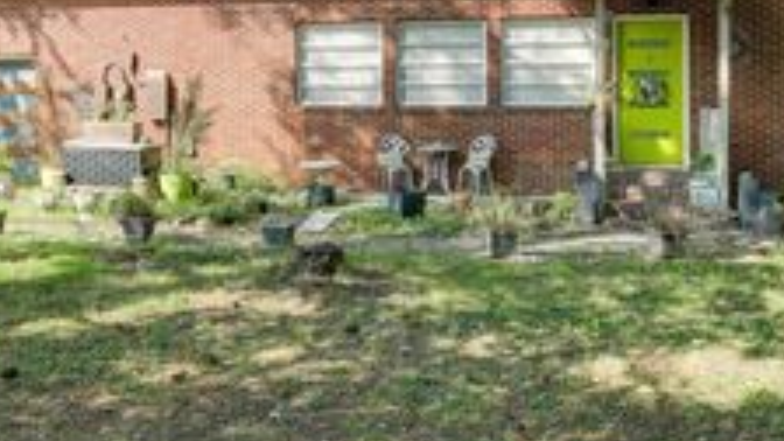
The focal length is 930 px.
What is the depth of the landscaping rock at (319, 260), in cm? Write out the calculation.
Edge pixels: (294, 260), (345, 260)
Physical span ~ 38.6 cm
Span in the image = 345 - 294 = 51 px
Depth = focal length * physical span / span in the image = 930 * 38.6 / 51 = 703.9 cm
